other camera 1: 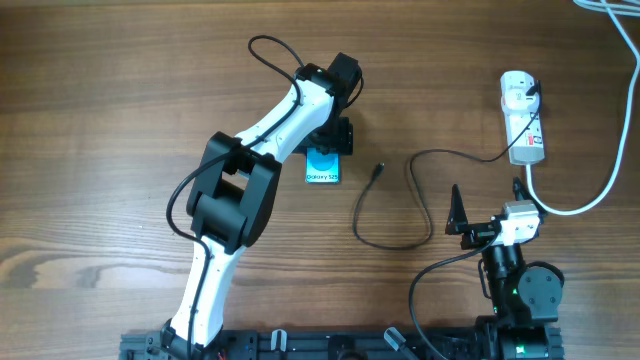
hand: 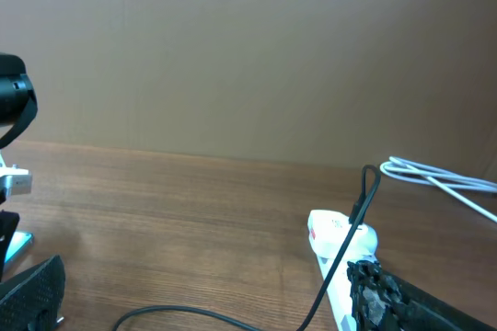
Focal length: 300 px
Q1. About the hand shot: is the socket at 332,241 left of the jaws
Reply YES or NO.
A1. NO

